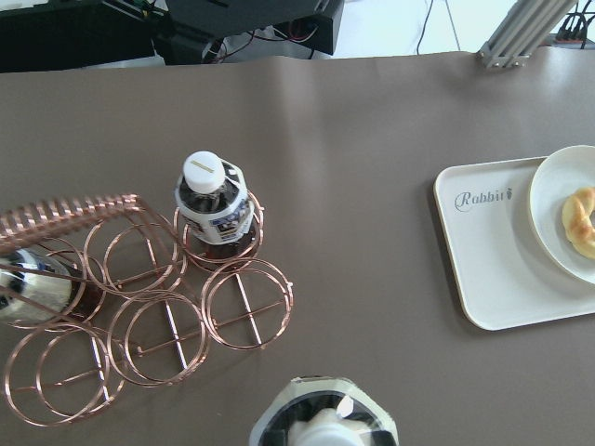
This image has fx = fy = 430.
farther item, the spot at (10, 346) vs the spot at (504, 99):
the spot at (504, 99)
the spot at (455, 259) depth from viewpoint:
56 cm
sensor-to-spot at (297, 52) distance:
70 cm
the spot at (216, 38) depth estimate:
58 cm
